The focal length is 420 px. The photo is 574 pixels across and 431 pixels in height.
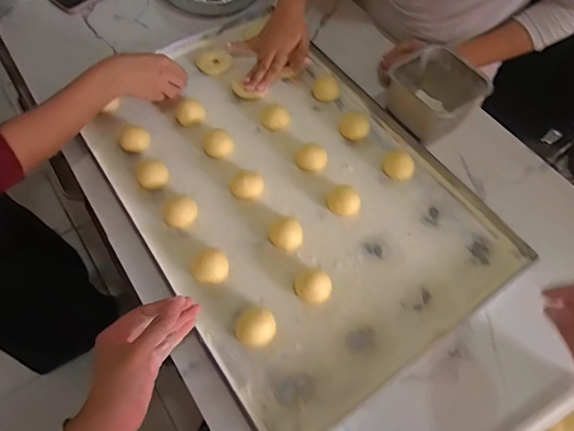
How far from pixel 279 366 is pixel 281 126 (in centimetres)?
34.1

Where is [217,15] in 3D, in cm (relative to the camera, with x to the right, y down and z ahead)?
(-12.3, -35.5, 74.3)

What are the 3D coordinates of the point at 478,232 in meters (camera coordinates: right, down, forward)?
(0.262, 0.023, 0.584)

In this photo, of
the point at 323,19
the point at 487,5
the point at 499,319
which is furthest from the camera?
the point at 323,19

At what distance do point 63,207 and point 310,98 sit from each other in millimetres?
1033

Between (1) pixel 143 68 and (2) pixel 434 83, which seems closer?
(1) pixel 143 68

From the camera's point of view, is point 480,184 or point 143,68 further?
point 480,184

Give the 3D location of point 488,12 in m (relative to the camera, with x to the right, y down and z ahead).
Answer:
(0.316, -0.318, 0.661)

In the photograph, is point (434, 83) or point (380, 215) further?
point (434, 83)

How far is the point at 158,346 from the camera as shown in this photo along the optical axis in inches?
16.82

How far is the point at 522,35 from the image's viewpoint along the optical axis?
0.680 m

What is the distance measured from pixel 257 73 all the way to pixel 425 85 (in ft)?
0.896

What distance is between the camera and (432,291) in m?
0.537

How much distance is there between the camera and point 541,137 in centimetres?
132.7

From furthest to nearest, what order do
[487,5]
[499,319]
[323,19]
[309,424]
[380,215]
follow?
[323,19] → [487,5] → [380,215] → [499,319] → [309,424]

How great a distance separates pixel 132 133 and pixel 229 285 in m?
0.269

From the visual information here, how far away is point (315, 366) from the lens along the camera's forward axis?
0.484m

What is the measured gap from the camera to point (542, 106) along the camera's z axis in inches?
48.90

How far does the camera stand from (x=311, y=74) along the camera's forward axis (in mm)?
696

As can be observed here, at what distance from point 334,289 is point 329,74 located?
360 mm

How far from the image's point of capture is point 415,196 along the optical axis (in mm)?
606

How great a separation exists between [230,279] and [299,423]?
0.177m

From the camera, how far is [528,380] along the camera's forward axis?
0.491m
